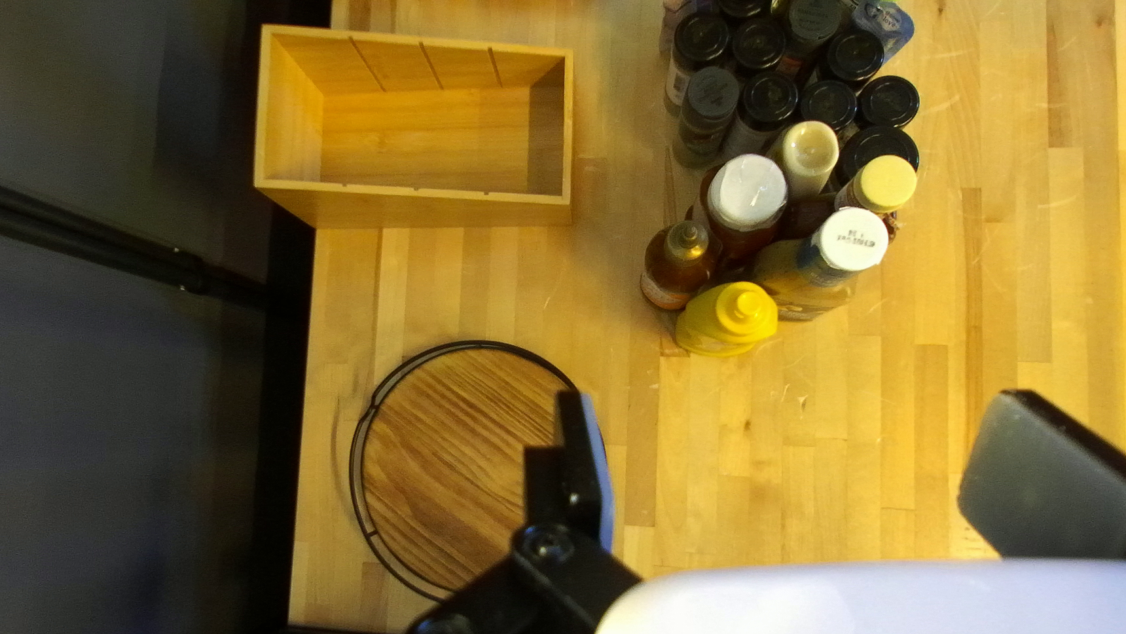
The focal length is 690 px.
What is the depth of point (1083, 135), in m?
0.618
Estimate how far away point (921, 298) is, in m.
0.626
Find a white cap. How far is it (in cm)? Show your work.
Pixel: (745, 197)
Edges: (724, 224), (772, 160)
Size in pixels = √((772 - 724)² + (224 - 160)²) = 80 px
Real size ≈ 5.8 cm
Depth = focal length · real size / size in pixels = 690 · 5.8 / 80 = 50.0 cm
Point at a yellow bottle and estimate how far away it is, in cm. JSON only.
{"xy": [728, 317], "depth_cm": 51.7}
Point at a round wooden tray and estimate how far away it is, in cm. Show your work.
Pixel: (461, 409)
Edges: (398, 577), (492, 342)
Size in pixels = √((492 - 398)² + (577 - 342)²) = 253 px
Real size ≈ 24.0 cm
Depth = focal length · real size / size in pixels = 690 · 24.0 / 253 = 65.5 cm
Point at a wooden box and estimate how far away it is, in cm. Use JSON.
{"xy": [414, 131], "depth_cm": 70.1}
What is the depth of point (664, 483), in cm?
64.6
